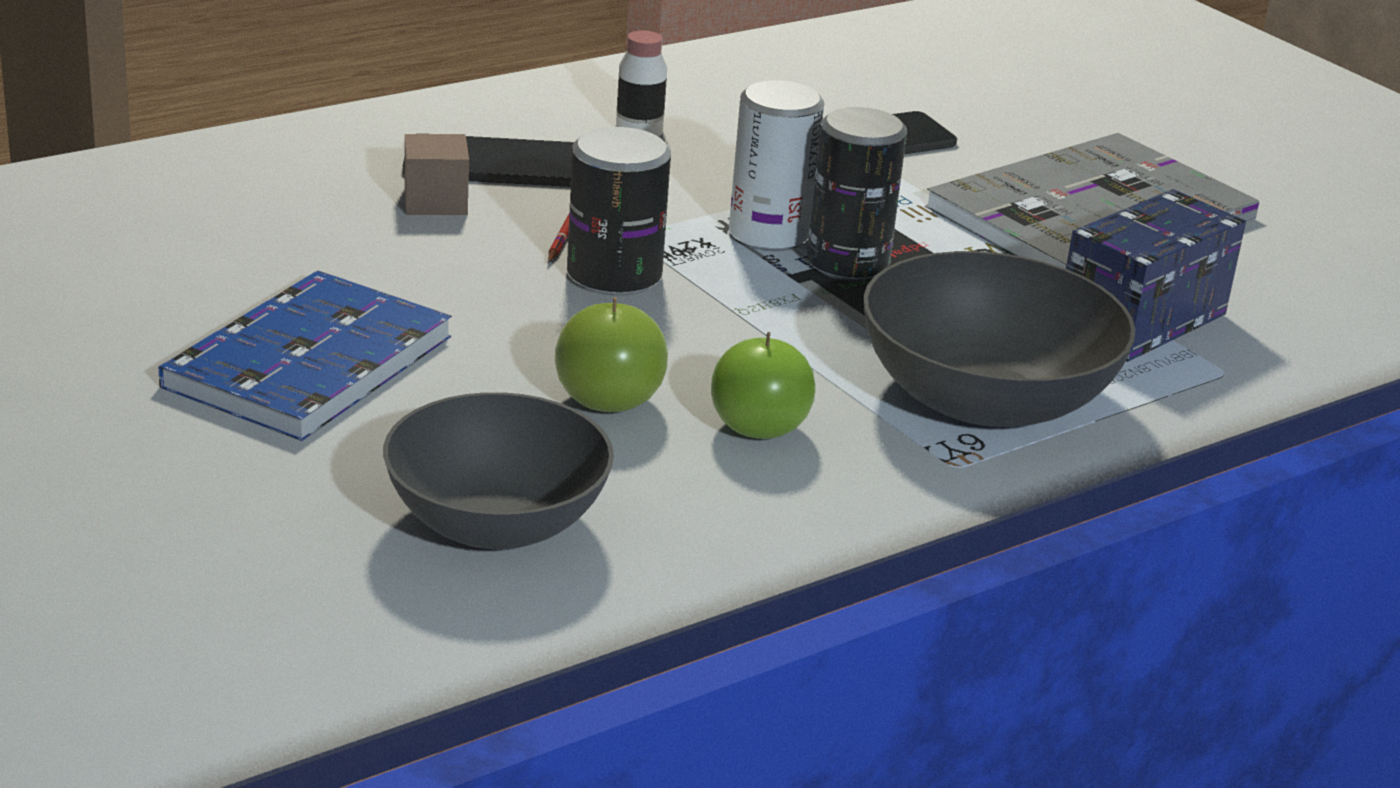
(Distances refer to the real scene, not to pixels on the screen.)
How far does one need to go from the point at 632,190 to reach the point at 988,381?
322 millimetres

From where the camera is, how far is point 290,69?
424.8 centimetres

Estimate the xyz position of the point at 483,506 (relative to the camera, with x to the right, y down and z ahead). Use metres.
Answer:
(-0.138, 0.072, 1.396)

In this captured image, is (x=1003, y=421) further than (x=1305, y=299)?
No

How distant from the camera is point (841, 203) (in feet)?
5.504

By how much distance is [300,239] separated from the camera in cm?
170.7

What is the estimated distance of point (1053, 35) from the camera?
2.218 m

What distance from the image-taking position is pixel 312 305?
1580mm

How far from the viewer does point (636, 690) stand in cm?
90.6

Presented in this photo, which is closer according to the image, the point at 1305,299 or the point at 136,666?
the point at 136,666

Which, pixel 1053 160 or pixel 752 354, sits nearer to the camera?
pixel 752 354

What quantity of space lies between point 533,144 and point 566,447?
0.523 meters

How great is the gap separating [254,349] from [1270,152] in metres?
0.975

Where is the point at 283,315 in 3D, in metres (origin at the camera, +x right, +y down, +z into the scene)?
(-0.297, -0.056, 1.564)

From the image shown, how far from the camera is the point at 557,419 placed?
4.660ft

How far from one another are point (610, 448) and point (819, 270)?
1.286 feet

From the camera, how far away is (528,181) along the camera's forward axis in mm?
1821
